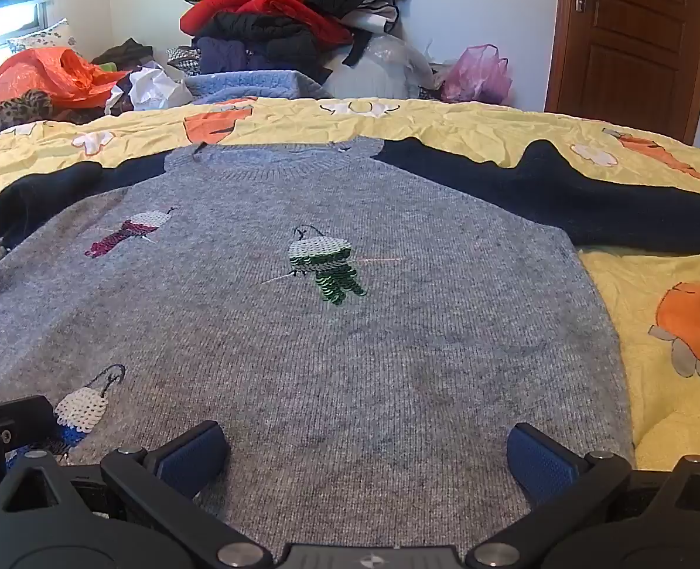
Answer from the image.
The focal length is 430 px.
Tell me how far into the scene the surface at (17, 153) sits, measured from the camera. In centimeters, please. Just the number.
46.4
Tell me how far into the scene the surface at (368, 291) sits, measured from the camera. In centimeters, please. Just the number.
21.0
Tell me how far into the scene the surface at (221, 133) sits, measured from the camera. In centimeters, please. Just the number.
45.0
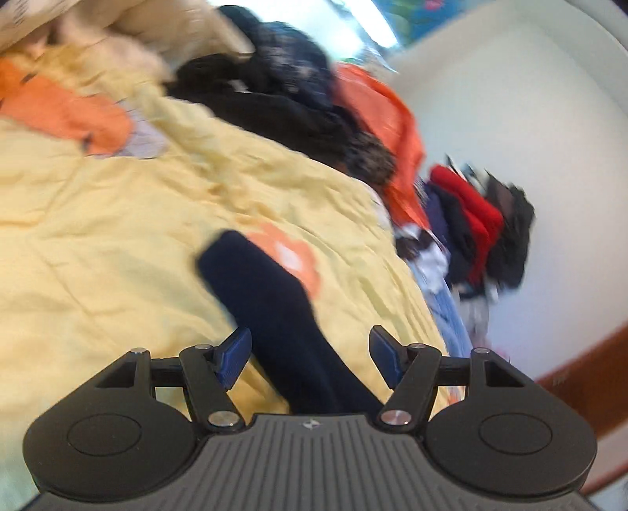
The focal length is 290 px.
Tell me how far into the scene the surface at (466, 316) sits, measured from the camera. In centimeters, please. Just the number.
154.1
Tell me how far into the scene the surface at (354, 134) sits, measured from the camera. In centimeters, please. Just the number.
52.8
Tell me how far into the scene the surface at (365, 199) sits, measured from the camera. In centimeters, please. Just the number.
44.0
